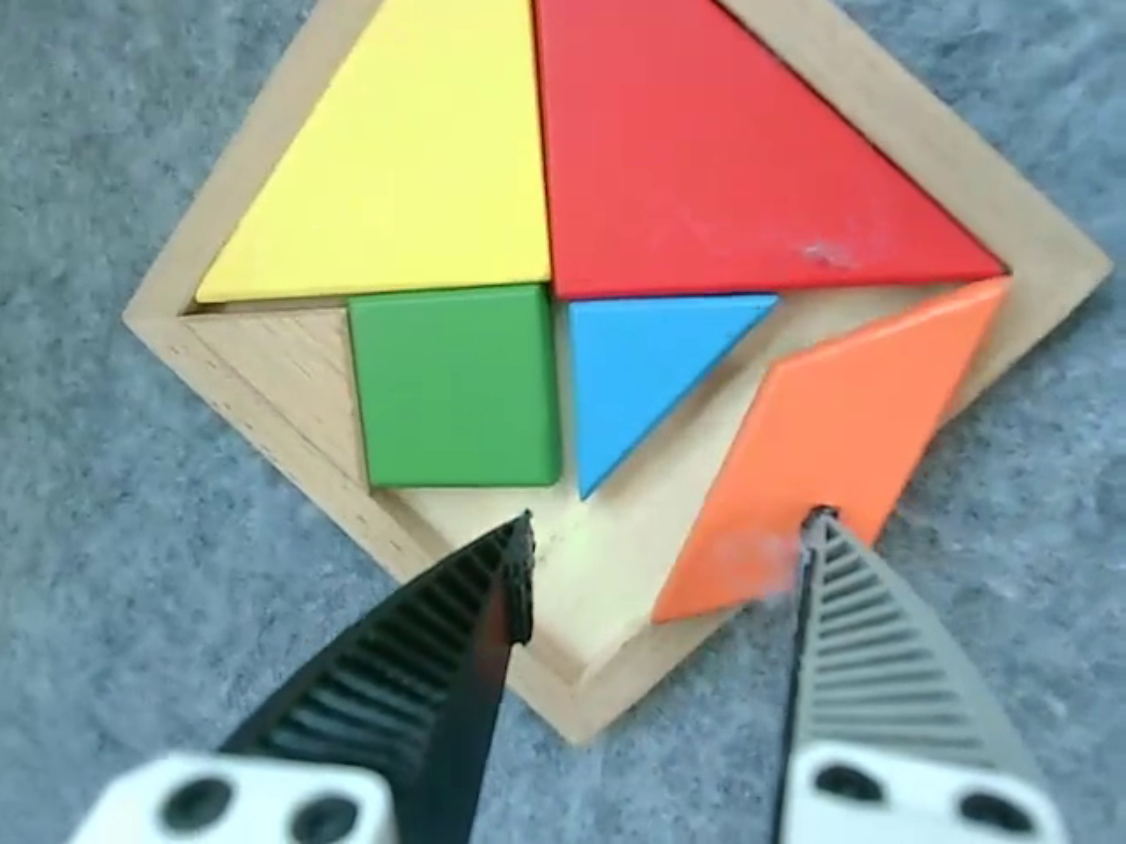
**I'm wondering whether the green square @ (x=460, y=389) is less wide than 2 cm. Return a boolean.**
False

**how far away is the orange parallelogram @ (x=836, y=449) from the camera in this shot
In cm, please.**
12.3 cm.

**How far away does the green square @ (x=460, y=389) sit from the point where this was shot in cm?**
13.9 cm.

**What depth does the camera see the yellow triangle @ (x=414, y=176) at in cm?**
13.3 cm.

